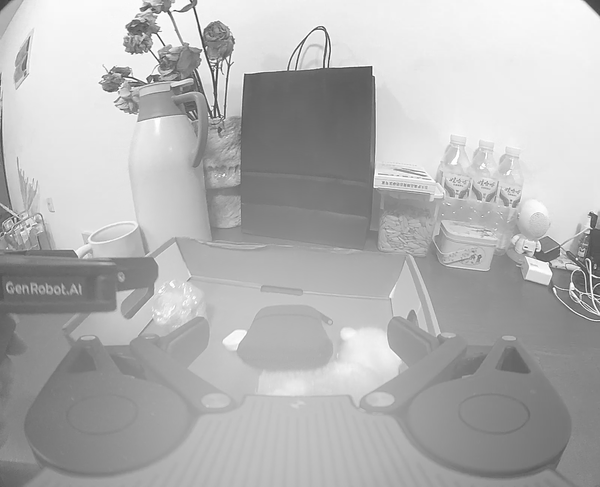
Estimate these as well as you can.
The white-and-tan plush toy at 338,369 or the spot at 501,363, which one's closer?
spot at 501,363

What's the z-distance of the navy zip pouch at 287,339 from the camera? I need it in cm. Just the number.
19.9

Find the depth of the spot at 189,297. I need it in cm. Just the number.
27.9

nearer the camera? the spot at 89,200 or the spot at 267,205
spot at 267,205

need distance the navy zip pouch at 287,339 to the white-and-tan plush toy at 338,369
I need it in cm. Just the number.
4.4

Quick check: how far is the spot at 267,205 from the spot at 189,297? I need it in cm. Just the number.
30.0

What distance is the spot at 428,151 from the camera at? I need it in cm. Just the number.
49.9

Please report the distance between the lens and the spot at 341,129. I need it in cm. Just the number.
43.4

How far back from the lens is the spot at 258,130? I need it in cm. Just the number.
48.9

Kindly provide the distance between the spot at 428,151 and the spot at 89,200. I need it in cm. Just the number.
120.8

